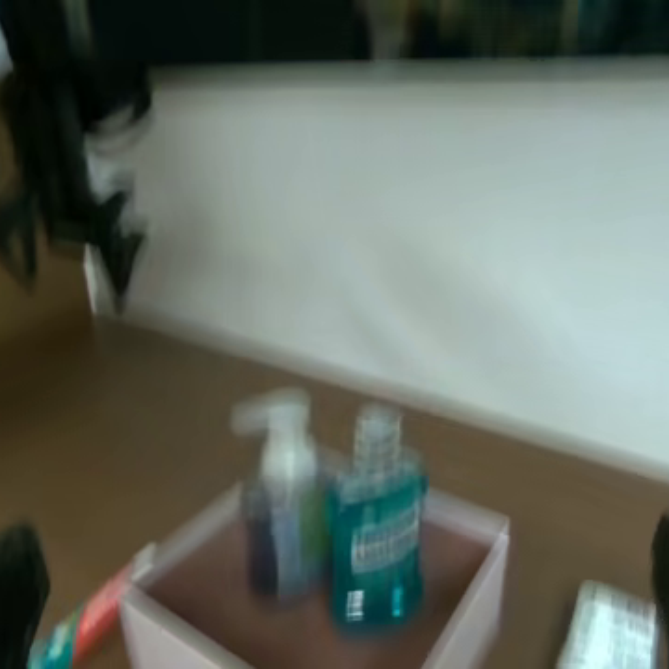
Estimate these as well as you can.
### Measured directly from the gripper's fingertips, is the mouthwash bottle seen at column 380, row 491 at most 0.2 meters away?
a) No
b) Yes
a) No

### Taking the box seen at column 262, row 630 as the starting point, is the mouthwash bottle up or down in the frame?
a) down
b) up
b) up

### To get to the box seen at column 262, row 630, must the mouthwash bottle move right or left in the picture?
a) left
b) right
a) left

### Looking at this image, if the gripper moves 0.3 meters forward, will the fingertips travel beyond the box seen at column 262, row 630?
a) Yes
b) No
a) Yes

